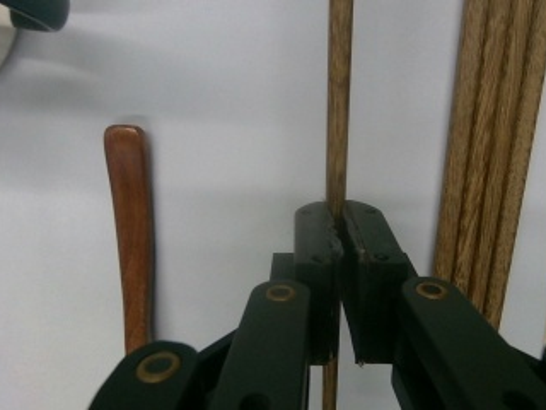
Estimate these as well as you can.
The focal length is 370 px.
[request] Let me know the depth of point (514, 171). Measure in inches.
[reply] About 4.7in.
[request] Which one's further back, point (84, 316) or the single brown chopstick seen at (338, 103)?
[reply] Point (84, 316).
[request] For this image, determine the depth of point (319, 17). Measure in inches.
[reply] About 5.1in.
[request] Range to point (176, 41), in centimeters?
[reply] About 13.7cm.
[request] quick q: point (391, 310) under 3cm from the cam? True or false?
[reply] False.
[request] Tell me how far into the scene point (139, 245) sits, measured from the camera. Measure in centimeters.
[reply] About 14.3cm.
